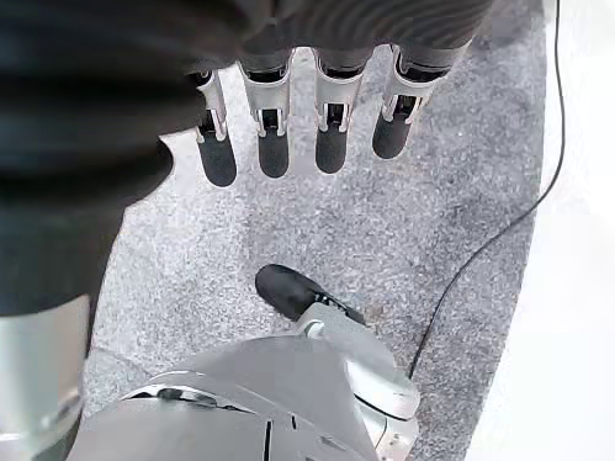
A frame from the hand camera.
Point column 492, row 21 or point column 162, row 163, farther from camera?
Point column 492, row 21.
Which lies at the greater depth: point column 365, row 54 or point column 441, row 207?
Point column 441, row 207.
So how far away from us is point column 567, row 153 in this picture, in m?
About 0.71 m.
I'd like the distance from the camera to point column 507, row 425. I need it in m.
About 0.59 m.
How far is point column 541, row 440 from where the picture was taken, in m?
About 0.58 m.
Measure the straight-line distance from point column 507, row 425 to point column 567, row 153. I need it in m.
About 0.47 m.
